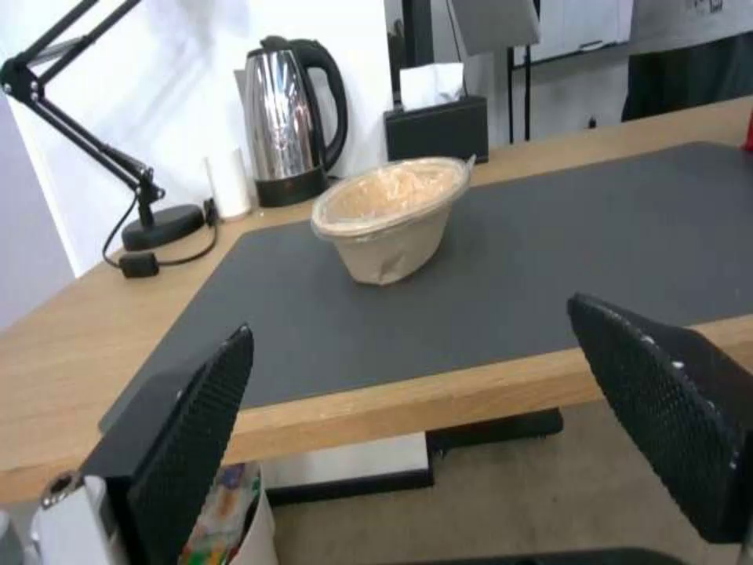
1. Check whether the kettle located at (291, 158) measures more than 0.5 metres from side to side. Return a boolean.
false
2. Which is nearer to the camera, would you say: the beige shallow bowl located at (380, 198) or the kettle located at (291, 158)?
For the beige shallow bowl located at (380, 198) versus the kettle located at (291, 158), closer to the camera is the beige shallow bowl.
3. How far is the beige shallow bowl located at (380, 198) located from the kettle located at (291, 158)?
The beige shallow bowl located at (380, 198) and the kettle located at (291, 158) sit about 0.336 metres from each other.
